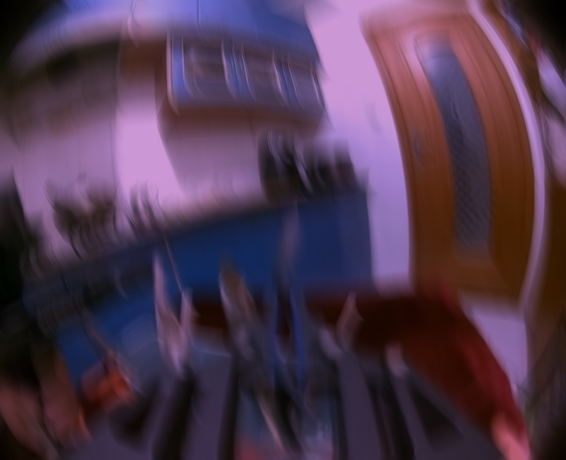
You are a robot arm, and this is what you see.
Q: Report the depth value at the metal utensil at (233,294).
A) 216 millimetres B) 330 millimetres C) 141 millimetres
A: C)
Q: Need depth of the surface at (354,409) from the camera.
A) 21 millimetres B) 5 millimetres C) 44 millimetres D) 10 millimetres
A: C)
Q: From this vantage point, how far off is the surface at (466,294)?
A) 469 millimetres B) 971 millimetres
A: B)
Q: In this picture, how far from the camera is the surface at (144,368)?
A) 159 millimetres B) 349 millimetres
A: A)
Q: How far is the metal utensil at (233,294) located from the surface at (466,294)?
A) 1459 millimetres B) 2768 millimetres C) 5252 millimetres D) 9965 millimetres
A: A)
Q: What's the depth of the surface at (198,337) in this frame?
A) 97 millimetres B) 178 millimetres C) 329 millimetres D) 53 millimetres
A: C)
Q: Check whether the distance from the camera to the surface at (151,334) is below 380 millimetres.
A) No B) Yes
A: B)
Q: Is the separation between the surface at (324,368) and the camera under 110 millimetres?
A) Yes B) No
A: A)
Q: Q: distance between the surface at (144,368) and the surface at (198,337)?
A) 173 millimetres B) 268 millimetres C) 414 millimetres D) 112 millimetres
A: A)
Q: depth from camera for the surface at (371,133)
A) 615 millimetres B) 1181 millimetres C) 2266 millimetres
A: B)
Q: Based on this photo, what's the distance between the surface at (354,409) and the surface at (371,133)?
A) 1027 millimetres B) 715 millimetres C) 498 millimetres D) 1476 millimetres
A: D)
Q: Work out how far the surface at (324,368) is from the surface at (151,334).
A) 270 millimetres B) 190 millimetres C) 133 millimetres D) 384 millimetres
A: B)
